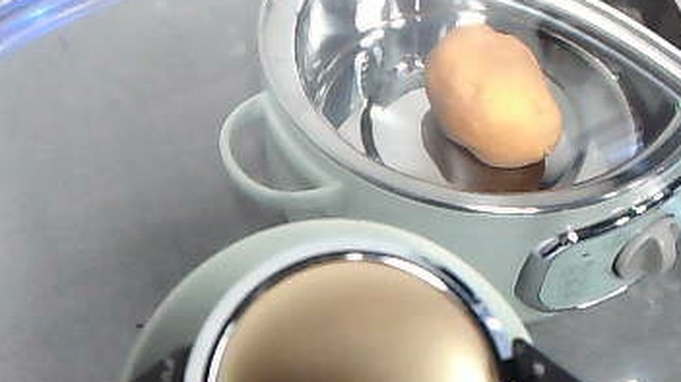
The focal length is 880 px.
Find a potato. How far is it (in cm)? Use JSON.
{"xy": [486, 86], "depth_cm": 46.0}
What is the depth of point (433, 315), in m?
0.111
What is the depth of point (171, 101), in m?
0.596
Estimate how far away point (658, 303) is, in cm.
50.2
